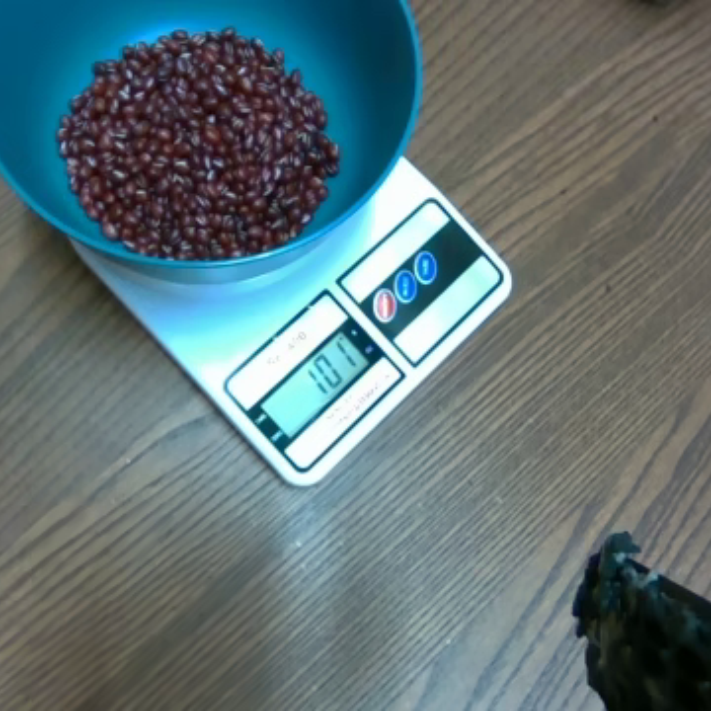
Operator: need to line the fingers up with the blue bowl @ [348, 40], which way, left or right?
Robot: Right
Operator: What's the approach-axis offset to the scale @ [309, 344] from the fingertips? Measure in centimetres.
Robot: 20 centimetres
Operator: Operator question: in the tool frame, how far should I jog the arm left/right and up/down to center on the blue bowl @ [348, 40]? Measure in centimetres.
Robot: Right 3 centimetres, up 7 centimetres
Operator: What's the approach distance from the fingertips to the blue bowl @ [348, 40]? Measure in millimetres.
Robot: 245 millimetres
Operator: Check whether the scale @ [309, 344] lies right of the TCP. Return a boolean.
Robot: True
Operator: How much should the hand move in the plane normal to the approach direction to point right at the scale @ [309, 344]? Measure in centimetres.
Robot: Right 1 centimetre, down 5 centimetres
